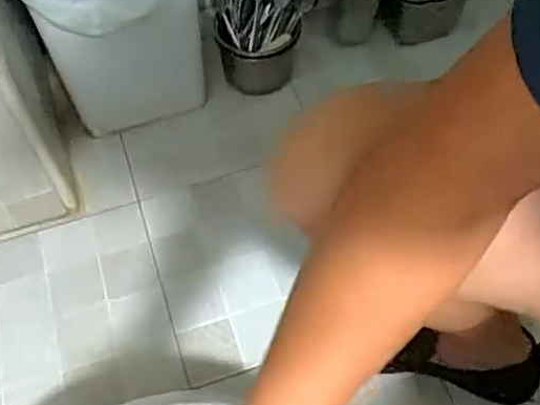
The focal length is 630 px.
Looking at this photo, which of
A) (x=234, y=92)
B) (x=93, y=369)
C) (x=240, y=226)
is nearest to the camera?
(x=93, y=369)

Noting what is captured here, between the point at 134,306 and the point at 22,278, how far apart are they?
17.0 cm

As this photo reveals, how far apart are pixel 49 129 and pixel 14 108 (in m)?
0.089

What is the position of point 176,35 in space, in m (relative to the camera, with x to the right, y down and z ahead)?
(-0.134, -0.239, 0.884)

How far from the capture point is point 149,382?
79.0 cm

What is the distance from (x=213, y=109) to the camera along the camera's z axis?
103.0 centimetres

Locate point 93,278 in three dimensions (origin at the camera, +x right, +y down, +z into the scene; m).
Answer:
(-0.246, 0.105, 0.875)

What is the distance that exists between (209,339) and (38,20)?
46.8cm

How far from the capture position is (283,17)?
3.366ft

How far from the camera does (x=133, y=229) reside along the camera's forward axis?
921mm

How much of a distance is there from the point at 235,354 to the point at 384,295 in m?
0.519

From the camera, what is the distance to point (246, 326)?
84.1 cm

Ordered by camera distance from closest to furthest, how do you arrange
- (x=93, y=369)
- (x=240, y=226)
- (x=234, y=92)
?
(x=93, y=369) < (x=240, y=226) < (x=234, y=92)

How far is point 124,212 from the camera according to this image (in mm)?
933

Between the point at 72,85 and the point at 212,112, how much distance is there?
231 millimetres

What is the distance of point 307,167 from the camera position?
95.4 cm

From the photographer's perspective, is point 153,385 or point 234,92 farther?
point 234,92

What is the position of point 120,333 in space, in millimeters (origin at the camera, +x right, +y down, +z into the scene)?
(-195, 169, 817)

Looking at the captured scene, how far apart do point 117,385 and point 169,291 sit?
135mm

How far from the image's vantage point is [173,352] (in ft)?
2.663

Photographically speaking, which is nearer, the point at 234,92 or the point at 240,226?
the point at 240,226

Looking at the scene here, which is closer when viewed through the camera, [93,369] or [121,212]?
[93,369]

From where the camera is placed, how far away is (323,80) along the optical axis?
1089 millimetres
